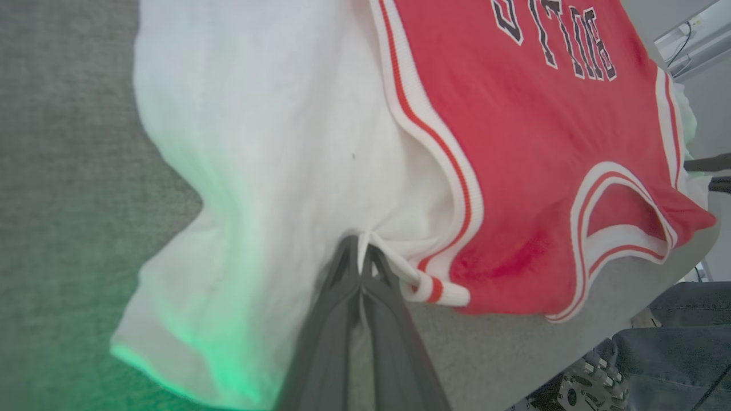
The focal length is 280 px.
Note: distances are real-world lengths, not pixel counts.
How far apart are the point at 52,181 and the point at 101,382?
2.12 inches

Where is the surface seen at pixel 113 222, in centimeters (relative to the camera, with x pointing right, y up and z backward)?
(-6.9, -0.7, -7.6)

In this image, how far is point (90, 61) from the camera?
77mm

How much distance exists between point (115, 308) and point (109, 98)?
2.32 inches

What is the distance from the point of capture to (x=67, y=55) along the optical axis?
0.075 m

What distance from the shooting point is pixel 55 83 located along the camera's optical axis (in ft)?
0.239

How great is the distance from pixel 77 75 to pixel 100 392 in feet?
0.283

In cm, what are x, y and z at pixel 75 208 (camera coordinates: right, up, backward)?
(-7.5, -0.3, -7.2)

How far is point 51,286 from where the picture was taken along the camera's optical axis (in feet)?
0.219

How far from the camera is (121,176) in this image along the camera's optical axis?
0.258 ft

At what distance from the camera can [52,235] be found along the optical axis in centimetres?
6.8

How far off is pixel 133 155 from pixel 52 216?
24 mm

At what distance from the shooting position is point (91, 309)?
7.2 cm

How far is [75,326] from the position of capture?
69mm

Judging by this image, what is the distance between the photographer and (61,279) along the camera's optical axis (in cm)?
6.9

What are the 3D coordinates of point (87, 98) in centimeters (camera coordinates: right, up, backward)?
(-7.6, 2.7, -7.6)
